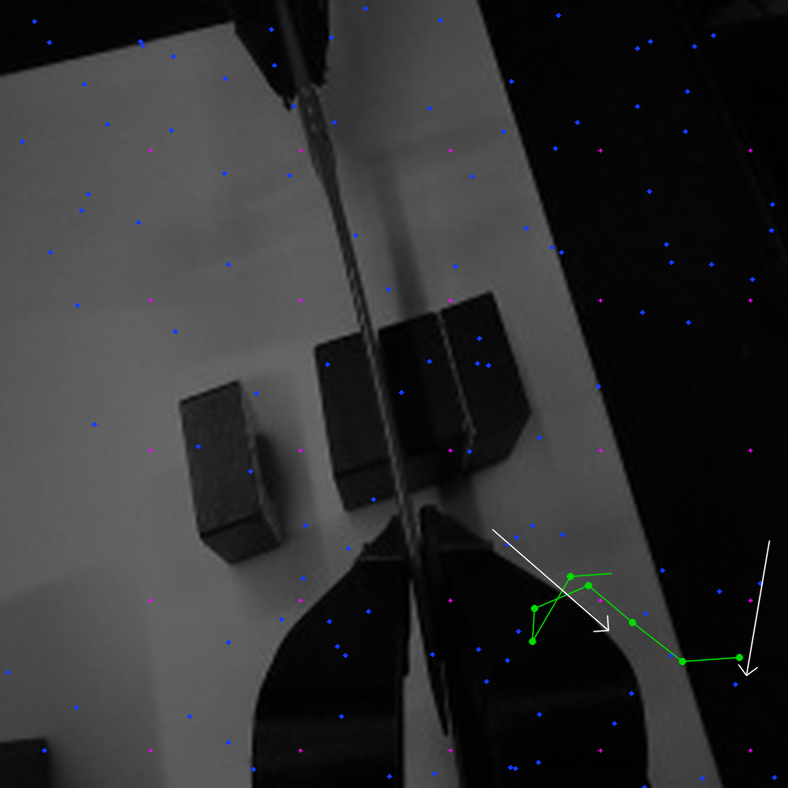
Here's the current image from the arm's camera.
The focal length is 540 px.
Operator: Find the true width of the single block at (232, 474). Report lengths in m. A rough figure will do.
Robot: Roughly 0.02 meters
